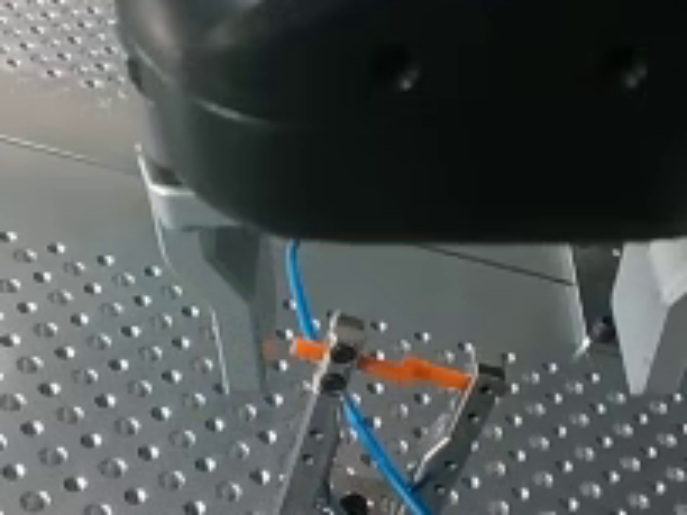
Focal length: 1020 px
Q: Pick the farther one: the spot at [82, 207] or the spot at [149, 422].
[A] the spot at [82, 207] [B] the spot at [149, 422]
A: [A]
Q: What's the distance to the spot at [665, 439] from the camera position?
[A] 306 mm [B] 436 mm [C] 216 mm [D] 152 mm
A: [B]
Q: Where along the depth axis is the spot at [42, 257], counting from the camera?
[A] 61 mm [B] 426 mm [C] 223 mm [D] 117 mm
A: [B]
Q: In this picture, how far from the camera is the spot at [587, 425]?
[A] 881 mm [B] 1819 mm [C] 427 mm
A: [C]
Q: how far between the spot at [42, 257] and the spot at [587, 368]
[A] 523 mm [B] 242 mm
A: [B]
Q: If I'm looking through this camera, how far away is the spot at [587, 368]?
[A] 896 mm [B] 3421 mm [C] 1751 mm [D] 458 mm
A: [D]
